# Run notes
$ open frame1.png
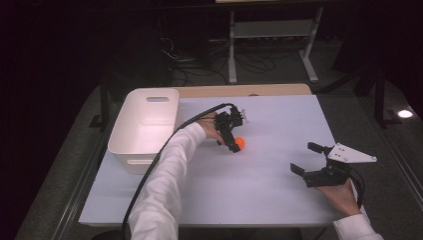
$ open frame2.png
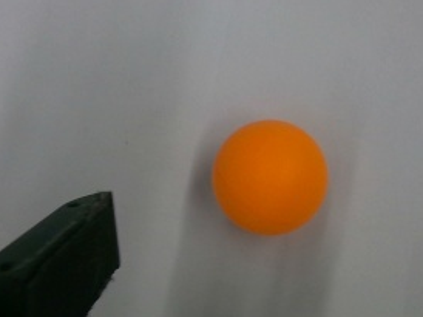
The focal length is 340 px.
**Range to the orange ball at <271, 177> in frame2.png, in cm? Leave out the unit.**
11

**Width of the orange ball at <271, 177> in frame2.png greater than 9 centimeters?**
no

